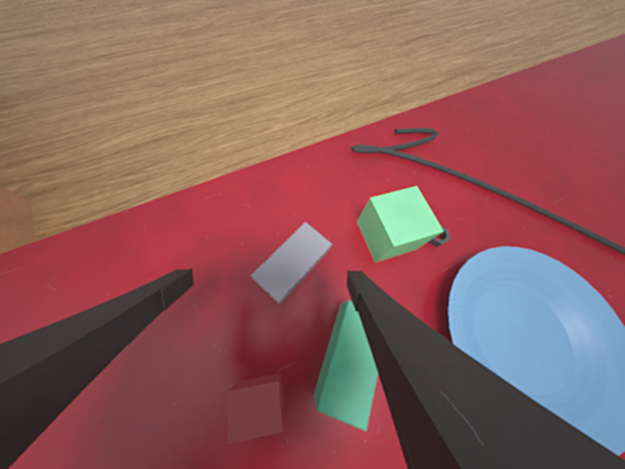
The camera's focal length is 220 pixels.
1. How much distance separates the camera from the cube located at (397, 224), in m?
0.186 metres
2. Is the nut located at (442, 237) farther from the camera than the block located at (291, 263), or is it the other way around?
The nut
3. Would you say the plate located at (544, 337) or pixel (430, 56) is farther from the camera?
Pixel (430, 56)
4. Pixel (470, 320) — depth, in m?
0.199 metres
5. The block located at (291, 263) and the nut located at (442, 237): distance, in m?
0.162 metres
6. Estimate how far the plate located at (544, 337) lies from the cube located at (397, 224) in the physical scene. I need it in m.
0.173 metres
